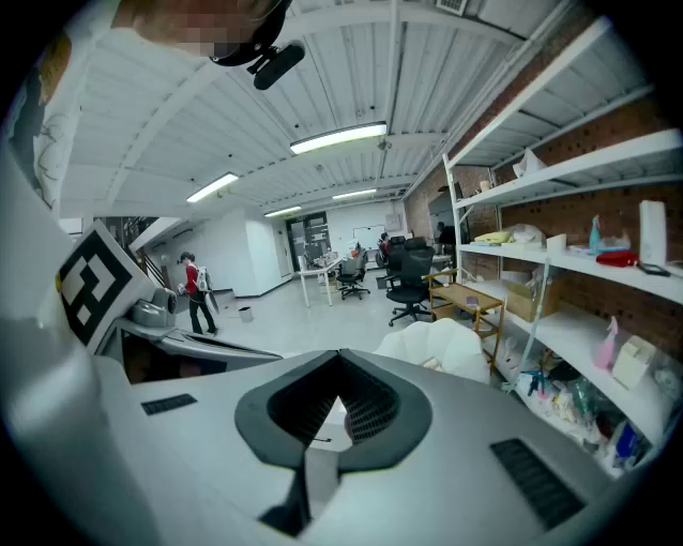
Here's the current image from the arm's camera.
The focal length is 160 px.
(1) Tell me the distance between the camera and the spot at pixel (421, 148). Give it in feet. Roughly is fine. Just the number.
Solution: 8
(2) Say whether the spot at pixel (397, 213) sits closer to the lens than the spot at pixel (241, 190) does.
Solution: no
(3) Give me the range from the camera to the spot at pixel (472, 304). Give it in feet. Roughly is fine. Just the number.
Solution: 3
